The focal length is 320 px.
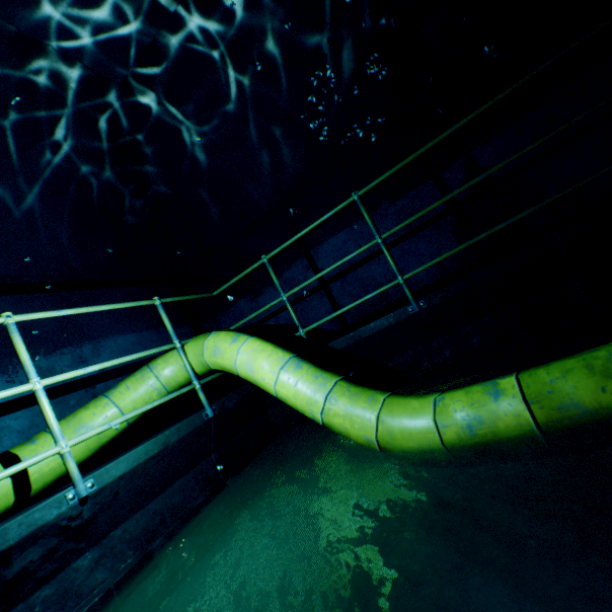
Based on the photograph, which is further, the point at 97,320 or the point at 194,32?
the point at 97,320

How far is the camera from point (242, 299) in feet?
18.7

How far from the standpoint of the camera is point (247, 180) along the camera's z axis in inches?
198

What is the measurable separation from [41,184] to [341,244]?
380 cm

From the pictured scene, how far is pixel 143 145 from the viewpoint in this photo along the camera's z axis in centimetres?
463

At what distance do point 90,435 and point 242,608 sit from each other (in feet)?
4.93

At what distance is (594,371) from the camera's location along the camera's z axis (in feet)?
5.03

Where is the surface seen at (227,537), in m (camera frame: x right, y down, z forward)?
(-0.64, 1.89, 2.64)

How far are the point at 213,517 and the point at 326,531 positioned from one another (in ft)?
4.29

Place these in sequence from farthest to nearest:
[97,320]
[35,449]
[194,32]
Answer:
[97,320] → [194,32] → [35,449]

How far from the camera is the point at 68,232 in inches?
164

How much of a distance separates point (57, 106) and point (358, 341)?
13.8ft

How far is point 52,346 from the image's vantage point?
12.0ft

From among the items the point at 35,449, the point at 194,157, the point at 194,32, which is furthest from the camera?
the point at 194,157

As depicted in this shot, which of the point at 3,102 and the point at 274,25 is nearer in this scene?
the point at 3,102

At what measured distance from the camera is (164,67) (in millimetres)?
3902

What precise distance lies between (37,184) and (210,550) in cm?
426

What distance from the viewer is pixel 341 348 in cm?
357

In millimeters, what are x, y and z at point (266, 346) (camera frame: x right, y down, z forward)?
(-349, 359, 2912)

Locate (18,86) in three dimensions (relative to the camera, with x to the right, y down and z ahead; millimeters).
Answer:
(-2869, -2192, 3296)

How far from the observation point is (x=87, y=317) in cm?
413

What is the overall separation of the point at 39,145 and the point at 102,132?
0.75 m
